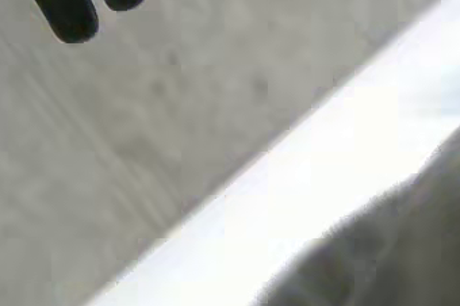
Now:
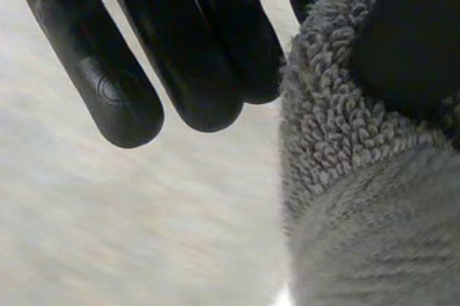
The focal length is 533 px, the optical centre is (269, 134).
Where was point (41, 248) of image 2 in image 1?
out of view
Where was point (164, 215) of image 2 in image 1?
out of view
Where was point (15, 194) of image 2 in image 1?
out of view
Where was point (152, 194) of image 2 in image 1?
out of view
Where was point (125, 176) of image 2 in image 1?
out of view
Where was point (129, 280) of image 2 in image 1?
out of view
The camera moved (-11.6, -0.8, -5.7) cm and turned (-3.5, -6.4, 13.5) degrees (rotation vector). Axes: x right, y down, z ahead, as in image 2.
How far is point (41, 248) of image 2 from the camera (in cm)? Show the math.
Match in image 1: out of view, so can't triangulate
Estimated depth ~ 61.5 cm
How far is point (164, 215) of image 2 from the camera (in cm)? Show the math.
Match in image 1: out of view, so can't triangulate
Estimated depth ~ 65.9 cm
